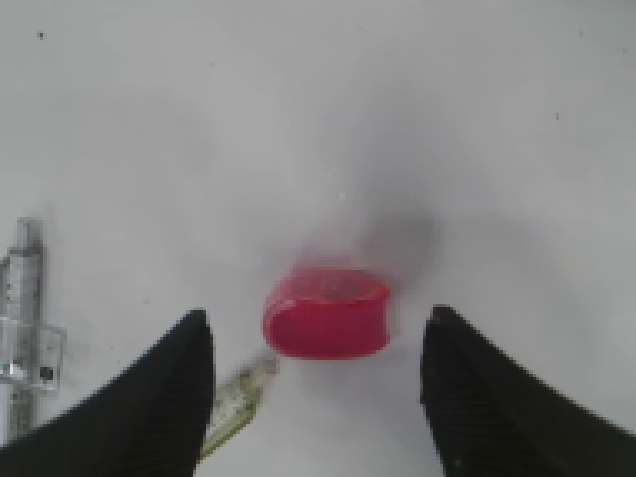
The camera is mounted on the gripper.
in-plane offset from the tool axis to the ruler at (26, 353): left: 11.0 cm, down: 5.1 cm
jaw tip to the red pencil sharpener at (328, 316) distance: 2.4 cm
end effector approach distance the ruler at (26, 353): 5.3 cm
